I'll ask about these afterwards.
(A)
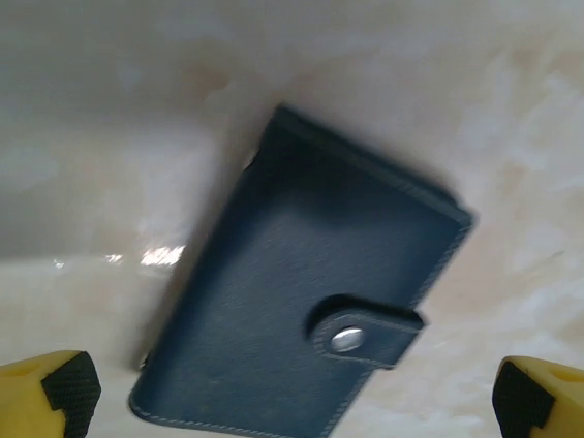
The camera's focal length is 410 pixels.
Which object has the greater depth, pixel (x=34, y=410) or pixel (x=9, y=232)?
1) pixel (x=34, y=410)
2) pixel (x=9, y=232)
2

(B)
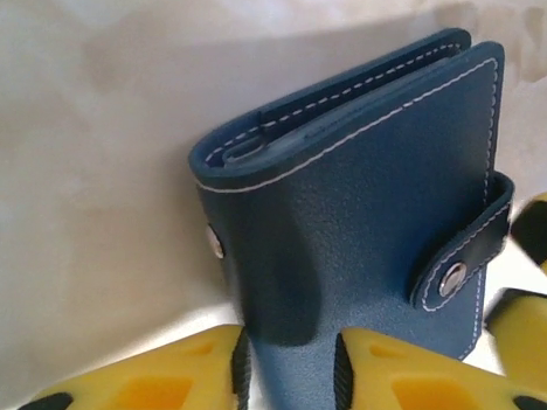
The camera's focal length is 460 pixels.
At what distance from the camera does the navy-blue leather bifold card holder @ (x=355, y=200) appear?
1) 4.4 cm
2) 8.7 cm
2

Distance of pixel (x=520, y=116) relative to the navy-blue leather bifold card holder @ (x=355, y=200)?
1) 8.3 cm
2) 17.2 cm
1

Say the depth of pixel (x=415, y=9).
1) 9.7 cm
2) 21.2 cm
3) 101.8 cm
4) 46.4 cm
1

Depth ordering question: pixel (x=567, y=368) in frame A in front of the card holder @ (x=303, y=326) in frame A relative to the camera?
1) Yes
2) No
1

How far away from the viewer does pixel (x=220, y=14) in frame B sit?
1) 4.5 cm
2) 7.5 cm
2

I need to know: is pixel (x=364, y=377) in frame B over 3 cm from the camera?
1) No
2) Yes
2

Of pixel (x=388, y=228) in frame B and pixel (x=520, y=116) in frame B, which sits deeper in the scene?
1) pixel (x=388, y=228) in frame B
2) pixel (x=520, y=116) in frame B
2

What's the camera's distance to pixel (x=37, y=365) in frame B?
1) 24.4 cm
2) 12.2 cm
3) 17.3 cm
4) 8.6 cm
4

